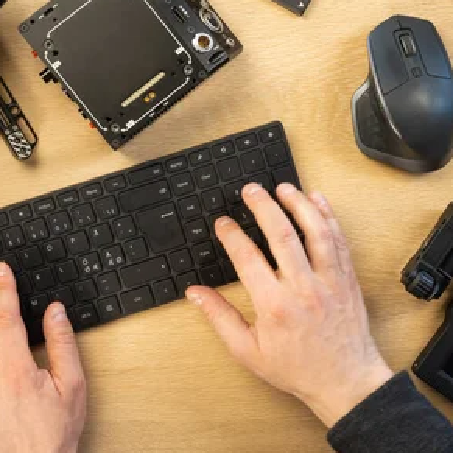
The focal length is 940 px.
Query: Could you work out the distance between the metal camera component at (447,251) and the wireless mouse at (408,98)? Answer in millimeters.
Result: 123 millimeters
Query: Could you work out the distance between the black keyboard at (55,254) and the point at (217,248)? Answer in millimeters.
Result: 128 millimeters
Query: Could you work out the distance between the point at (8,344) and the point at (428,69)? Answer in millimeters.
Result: 388 millimeters
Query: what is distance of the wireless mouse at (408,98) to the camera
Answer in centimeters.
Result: 71.9 centimeters
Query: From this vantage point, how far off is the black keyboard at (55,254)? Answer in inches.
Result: 29.0 inches
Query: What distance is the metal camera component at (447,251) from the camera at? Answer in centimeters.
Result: 73.0 centimeters
